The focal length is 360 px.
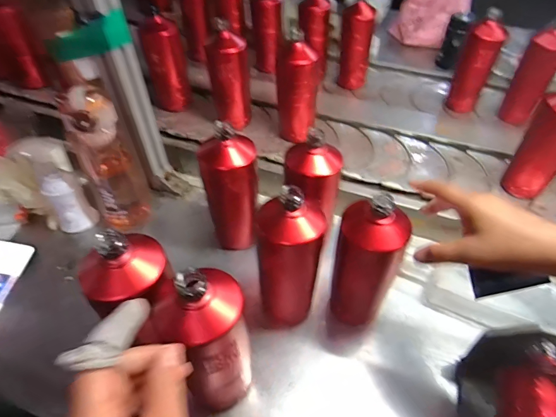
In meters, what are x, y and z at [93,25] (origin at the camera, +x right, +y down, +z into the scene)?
(-0.238, -0.238, 0.490)

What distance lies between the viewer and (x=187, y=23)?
97.7 cm

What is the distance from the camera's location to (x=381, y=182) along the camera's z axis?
0.671 meters

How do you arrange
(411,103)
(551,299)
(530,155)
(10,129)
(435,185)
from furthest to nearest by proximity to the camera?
(411,103) > (10,129) > (530,155) > (551,299) > (435,185)

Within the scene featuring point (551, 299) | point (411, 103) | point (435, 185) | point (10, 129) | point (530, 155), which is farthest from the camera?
point (411, 103)

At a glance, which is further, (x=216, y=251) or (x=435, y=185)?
(x=216, y=251)

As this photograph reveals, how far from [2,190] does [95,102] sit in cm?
23.5

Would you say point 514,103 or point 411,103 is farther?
point 411,103

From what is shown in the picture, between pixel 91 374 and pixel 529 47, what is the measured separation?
0.928 m

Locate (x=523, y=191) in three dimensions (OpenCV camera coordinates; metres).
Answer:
(0.449, -0.032, 0.644)

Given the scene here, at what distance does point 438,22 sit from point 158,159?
0.897 m

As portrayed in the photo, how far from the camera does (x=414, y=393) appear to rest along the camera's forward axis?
0.457 m

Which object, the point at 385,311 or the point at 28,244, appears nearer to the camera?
the point at 385,311

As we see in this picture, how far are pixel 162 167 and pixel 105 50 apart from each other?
0.219m

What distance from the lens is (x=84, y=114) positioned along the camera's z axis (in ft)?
1.615

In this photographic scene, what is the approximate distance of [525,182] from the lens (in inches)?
24.94

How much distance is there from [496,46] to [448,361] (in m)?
0.610

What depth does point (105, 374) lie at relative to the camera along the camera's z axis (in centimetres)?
23.4

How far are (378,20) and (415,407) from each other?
1.155 meters

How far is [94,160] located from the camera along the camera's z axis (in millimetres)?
560

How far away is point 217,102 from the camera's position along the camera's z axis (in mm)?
760

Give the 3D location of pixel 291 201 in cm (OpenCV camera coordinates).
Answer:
(1.6, -0.7, 39.6)

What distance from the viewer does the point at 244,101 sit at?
77.7 cm
